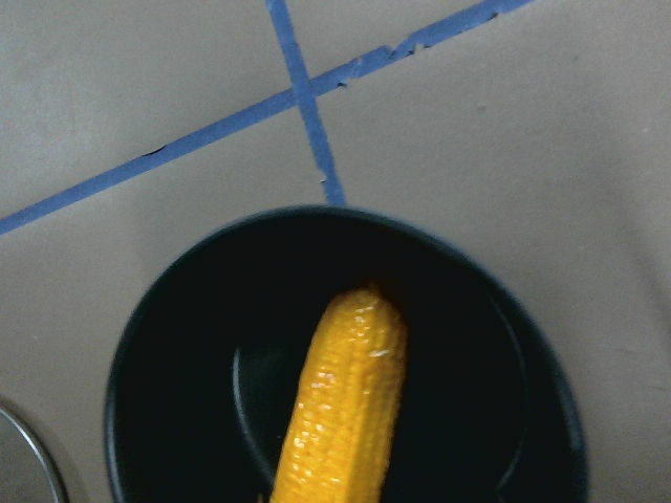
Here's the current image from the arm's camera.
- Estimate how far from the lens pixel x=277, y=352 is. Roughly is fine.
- 26 centimetres or so.
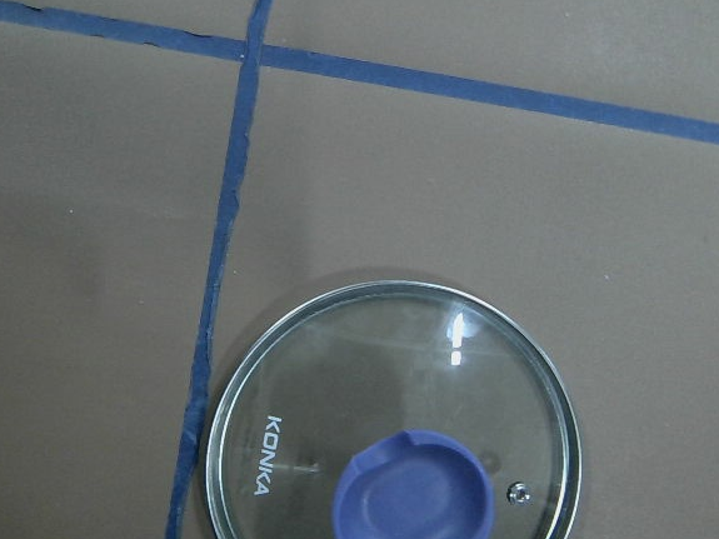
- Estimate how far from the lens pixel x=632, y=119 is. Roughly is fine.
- 28 centimetres or so.
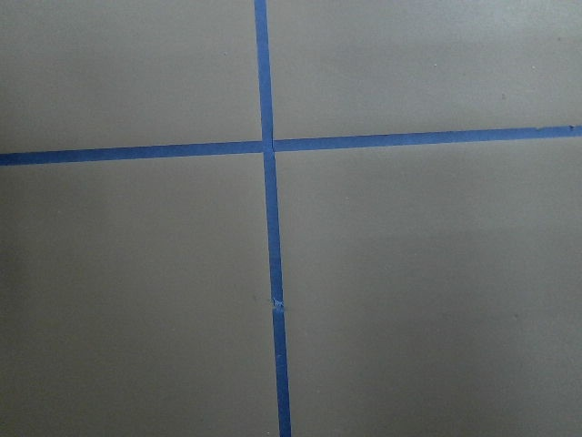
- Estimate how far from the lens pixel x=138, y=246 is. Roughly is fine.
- 35 centimetres or so.
